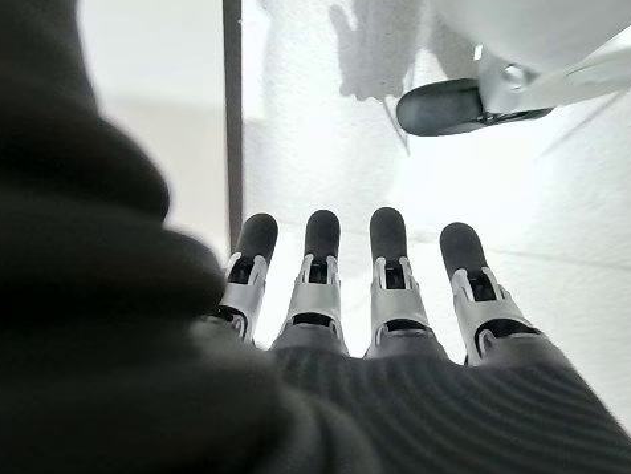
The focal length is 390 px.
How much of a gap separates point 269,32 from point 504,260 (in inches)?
18.01

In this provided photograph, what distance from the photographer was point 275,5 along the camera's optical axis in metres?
0.530

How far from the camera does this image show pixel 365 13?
508 millimetres

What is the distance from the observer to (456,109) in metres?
0.476

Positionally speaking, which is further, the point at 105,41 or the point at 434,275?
the point at 434,275

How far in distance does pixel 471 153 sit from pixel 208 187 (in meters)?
0.349

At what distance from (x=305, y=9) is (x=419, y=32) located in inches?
6.12

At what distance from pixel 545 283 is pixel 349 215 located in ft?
0.944

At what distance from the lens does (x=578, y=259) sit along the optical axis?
526 mm

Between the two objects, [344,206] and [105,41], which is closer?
[105,41]

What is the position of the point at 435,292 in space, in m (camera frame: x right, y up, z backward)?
(0.179, -0.083, -0.586)

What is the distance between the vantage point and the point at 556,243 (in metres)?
0.528

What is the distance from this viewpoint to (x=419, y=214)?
22.06 inches

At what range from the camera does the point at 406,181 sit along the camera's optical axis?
553 mm

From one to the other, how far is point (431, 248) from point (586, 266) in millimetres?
201

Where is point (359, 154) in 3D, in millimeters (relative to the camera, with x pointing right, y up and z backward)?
(64, 118, -557)

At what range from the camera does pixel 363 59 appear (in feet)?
1.715

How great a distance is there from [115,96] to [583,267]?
1.944 feet

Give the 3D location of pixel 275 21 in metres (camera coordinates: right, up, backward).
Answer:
(-0.056, 0.297, -0.536)

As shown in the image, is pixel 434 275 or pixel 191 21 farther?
pixel 434 275

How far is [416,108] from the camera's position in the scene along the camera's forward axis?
49.9 cm
